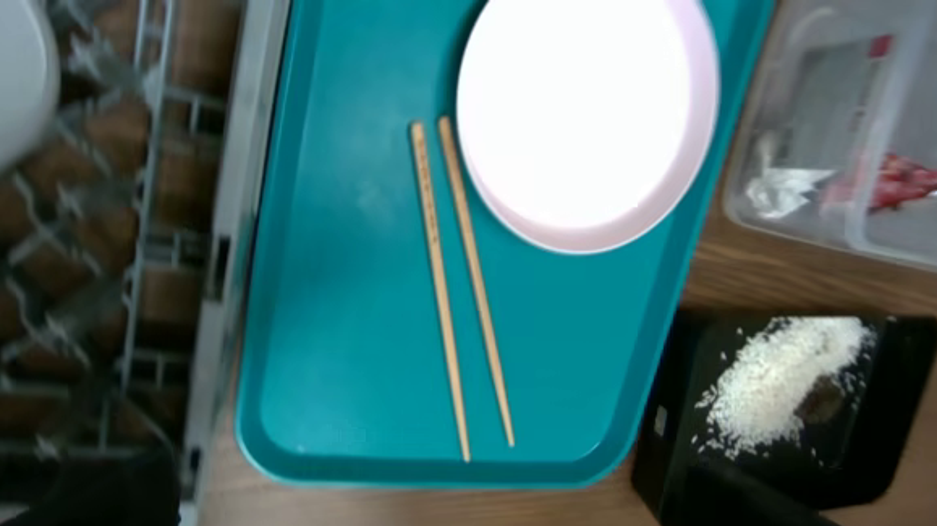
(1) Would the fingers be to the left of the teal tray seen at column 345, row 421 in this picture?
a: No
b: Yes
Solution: a
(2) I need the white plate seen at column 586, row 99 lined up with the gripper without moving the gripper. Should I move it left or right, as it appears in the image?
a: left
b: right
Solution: a
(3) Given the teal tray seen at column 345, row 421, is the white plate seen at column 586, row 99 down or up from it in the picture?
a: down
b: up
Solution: b
